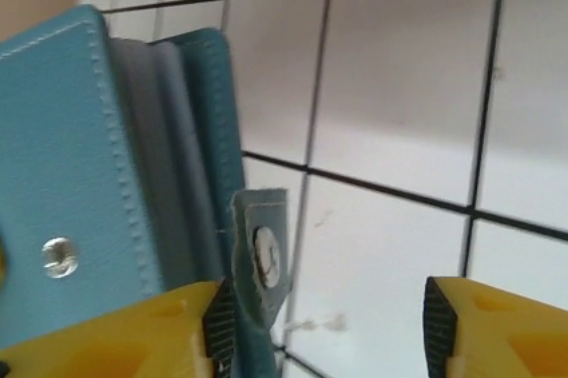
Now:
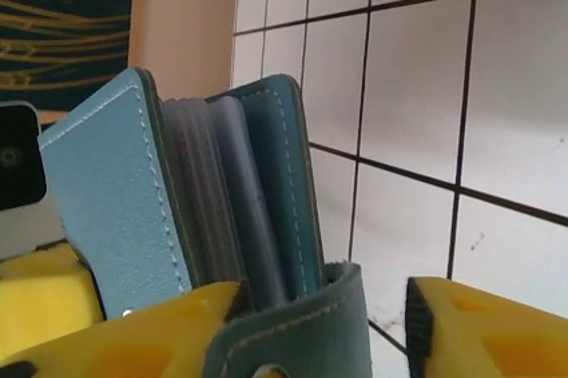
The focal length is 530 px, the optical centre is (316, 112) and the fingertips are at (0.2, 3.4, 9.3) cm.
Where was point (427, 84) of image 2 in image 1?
[281, 71]
